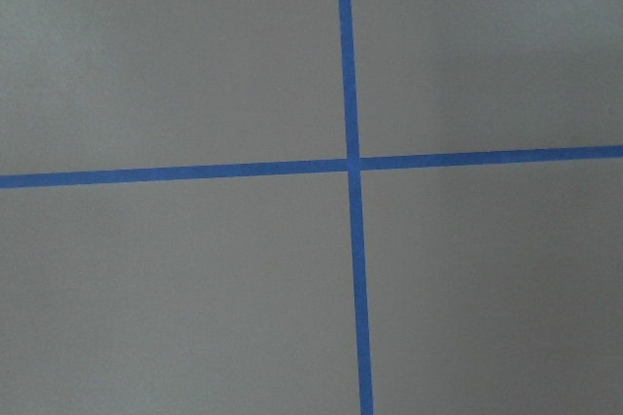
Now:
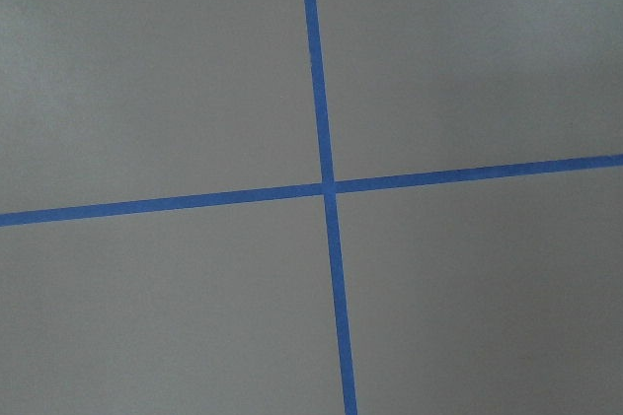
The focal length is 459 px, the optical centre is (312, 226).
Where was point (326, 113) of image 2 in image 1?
[354, 87]
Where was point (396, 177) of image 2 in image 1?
[424, 157]
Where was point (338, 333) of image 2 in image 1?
[356, 316]
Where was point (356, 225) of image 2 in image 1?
[381, 204]
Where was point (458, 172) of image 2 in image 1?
[488, 155]
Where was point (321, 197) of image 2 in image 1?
[345, 174]
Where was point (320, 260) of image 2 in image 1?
[341, 239]
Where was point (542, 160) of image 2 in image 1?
[575, 146]
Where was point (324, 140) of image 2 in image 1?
[351, 114]
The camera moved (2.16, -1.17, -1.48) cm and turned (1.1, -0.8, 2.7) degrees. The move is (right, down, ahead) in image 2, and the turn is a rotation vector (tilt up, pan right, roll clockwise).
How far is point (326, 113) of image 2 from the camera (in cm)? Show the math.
Match in image 1: (354, 87)
Lens distortion: small
Without the rotation = (354, 87) rotated by (-1.1, 0.8, -2.7) degrees = (354, 94)
Parallax in x = 354 - 326 = 28 px
Pixels from centre = 354 - 312 = 42 px
Depth = (focal length * move right - pixels from centre * move ahead) / parallax = (459 * 2.16 - 42 * (-1.48)) / 28 = (991.44 - (-62.16)) / 28 = 1053.6 / 28 = 37.6 cm
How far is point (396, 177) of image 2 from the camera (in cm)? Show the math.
Match in image 1: (424, 157)
Lens distortion: small
Without the rotation = (424, 157) rotated by (-1.1, 0.8, -2.7) degrees = (427, 160)
Parallax in x = 427 - 396 = 31 px
Pixels from centre = 427 - 312 = 115 px
Depth = (focal length * move right - pixels from centre * move ahead) / parallax = (459 * 2.16 - 115 * (-1.48)) / 31 = (991.44 - (-170.2)) / 31 = 1161.64 / 31 = 37.5 cm
